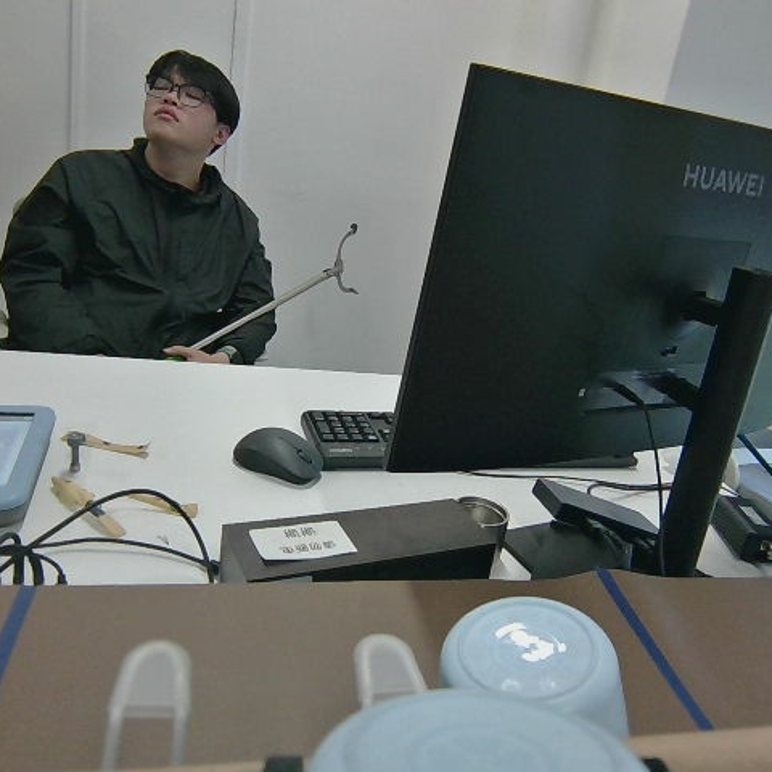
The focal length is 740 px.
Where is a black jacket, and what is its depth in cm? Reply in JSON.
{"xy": [124, 264], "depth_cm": 152.6}
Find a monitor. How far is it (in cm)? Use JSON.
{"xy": [599, 216], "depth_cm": 57.9}
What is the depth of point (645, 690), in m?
0.458
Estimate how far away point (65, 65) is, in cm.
201.9
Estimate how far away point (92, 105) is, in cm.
207.1
